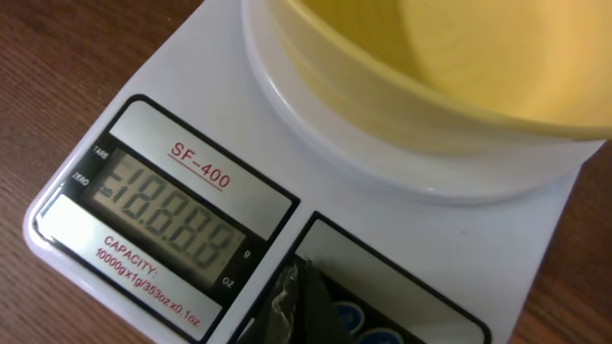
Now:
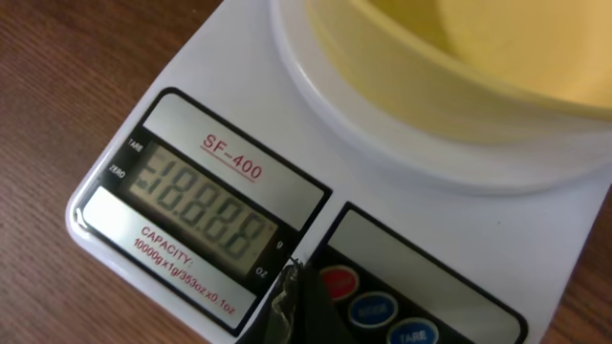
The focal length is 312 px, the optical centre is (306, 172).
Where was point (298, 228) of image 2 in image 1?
[266, 238]
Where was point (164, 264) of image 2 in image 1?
[128, 274]
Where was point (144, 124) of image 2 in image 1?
[111, 131]
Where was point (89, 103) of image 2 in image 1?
[56, 109]
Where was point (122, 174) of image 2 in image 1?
[86, 182]
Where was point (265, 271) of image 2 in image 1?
[231, 281]
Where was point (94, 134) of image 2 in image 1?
[60, 140]
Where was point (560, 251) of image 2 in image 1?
[522, 260]
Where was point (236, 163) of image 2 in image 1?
[204, 172]
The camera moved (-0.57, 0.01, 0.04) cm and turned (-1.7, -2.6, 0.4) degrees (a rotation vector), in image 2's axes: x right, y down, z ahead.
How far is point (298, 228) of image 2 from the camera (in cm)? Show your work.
In image 1: (266, 238)
Lens distortion: small
With the camera's turn undone = (266, 238) rotated by (1.7, 2.6, -0.4) degrees = (281, 228)
Disparity in x = 281 − 298 = -17 px
Pixels from centre = 281 − 306 = -25 px
Depth = (focal length × move right − pixels from centre × move ahead) ÷ disparity = (312 × (-0.57) − (-25) × 0.04) ÷ (-17) = (-177.84 − (-1)) ÷ (-17) = -176.84 ÷ (-17) = 10.4 cm
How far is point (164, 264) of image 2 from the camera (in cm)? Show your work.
In image 1: (128, 274)
Lens distortion: small
With the camera's turn undone = (128, 274) rotated by (1.7, 2.6, -0.4) degrees = (148, 263)
Disparity in x = 148 − 164 = -16 px
Pixels from centre = 148 − 306 = -158 px
Depth = (focal length × move right − pixels from centre × move ahead) ÷ disparity = (312 × (-0.57) − (-158) × 0.04) ÷ (-16) = (-177.84 − (-6.32)) ÷ (-16) = -171.52 ÷ (-16) = 10.7 cm
